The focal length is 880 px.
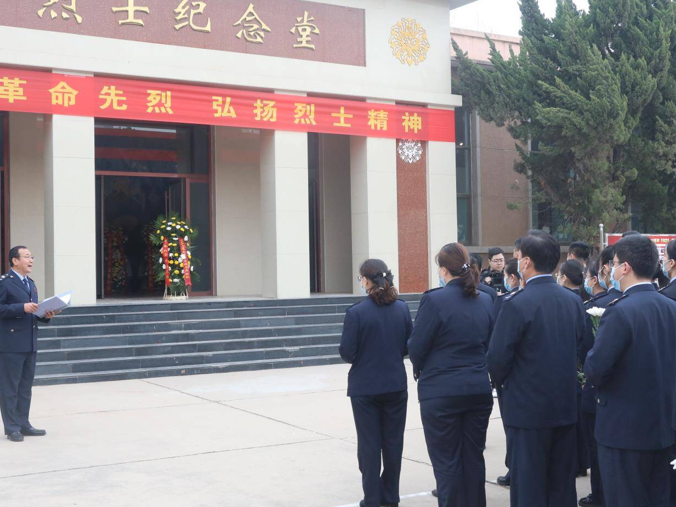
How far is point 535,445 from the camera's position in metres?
4.28

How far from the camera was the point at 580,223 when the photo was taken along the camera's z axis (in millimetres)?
16719

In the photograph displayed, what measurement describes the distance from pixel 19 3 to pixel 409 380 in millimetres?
8313

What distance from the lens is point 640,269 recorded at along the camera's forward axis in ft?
13.2

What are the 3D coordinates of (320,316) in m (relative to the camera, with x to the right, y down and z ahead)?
(-0.28, 1.04, 14.58)

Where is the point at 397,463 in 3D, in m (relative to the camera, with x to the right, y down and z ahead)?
(0.37, 1.32, 5.49)

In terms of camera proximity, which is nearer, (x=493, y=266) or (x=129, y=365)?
(x=129, y=365)

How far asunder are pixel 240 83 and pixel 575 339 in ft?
38.1

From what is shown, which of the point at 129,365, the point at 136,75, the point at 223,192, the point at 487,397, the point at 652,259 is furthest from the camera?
the point at 223,192

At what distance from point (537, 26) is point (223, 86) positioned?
6.54m

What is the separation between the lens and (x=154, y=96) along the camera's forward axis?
14683 millimetres

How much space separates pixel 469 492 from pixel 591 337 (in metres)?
1.10

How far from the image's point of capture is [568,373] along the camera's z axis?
170 inches

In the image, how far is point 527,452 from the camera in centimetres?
428

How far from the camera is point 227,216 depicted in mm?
17823

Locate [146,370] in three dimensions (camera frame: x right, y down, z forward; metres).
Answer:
(-2.53, 1.55, 11.81)

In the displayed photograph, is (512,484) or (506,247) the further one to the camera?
(506,247)

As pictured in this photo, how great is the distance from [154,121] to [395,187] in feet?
15.3

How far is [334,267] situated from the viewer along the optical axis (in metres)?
19.1

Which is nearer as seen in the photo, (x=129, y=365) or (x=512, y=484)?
(x=512, y=484)

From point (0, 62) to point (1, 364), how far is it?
23.0 ft

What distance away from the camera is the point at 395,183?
16.6 meters

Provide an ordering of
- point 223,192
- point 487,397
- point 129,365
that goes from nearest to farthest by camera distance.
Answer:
point 487,397 < point 129,365 < point 223,192
